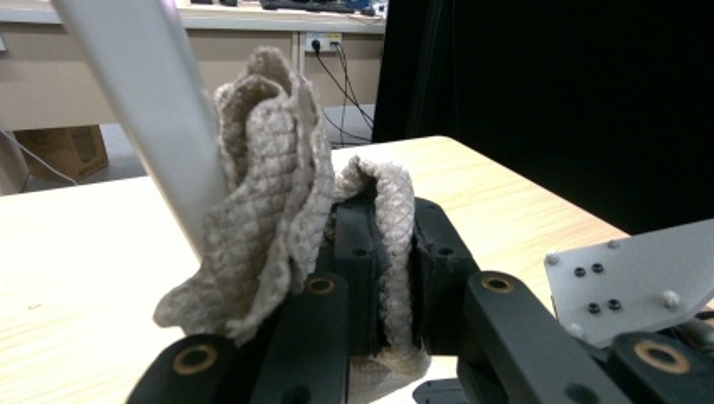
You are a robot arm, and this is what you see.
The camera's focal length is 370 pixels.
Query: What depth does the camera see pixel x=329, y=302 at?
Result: About 2.6 inches.
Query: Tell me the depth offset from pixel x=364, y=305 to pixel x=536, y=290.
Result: About 11.1 inches.
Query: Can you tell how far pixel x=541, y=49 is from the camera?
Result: About 45.7 inches.
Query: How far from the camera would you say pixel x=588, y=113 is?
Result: About 42.1 inches.
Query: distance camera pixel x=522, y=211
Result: About 19.3 inches.
